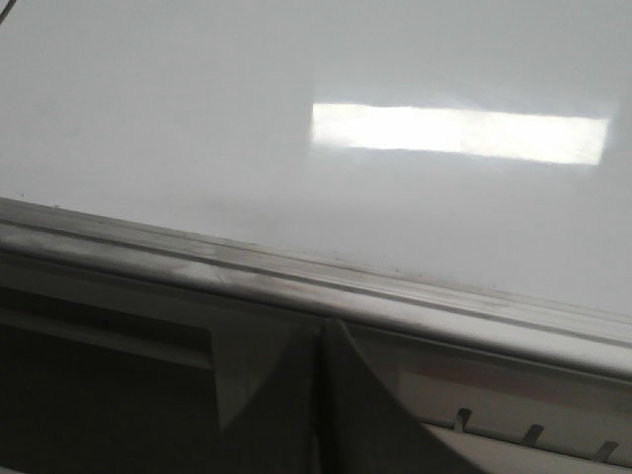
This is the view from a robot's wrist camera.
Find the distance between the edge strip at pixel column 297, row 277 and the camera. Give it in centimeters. ~19.1 cm.
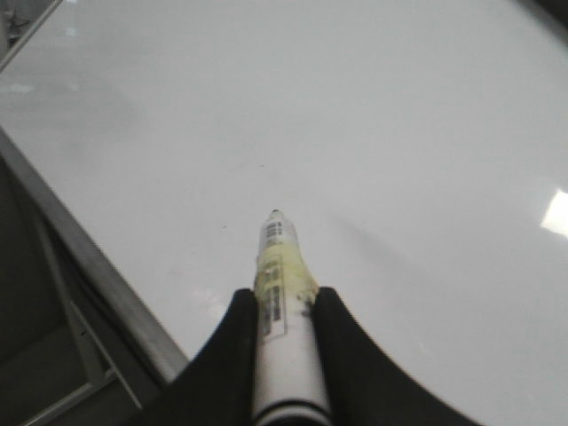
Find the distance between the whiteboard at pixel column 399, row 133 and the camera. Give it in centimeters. ~30.0 cm.
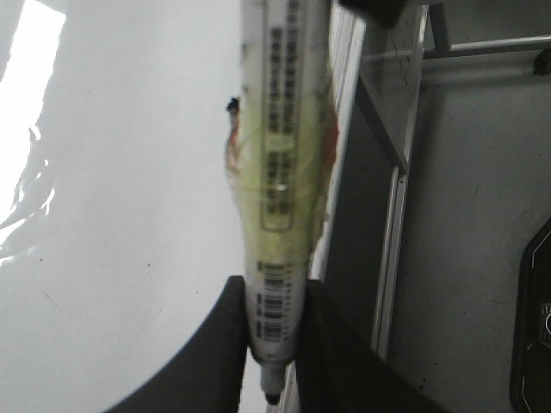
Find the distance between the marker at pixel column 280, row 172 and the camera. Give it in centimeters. ~7.3 cm.
